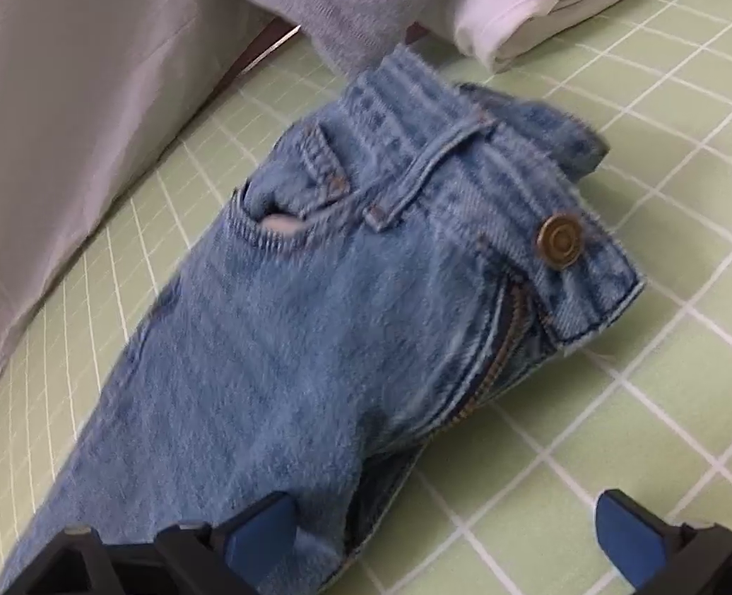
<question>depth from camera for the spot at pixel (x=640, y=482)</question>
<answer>~14 cm</answer>
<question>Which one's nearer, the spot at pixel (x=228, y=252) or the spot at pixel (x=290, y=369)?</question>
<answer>the spot at pixel (x=290, y=369)</answer>
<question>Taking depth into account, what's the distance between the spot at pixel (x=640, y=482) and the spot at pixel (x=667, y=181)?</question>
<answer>~13 cm</answer>
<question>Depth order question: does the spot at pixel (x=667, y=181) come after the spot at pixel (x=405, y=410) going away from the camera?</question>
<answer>yes</answer>
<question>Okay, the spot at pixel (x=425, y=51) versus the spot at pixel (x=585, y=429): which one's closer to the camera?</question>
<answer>the spot at pixel (x=585, y=429)</answer>
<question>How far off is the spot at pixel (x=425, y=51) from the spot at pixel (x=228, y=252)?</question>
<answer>~22 cm</answer>
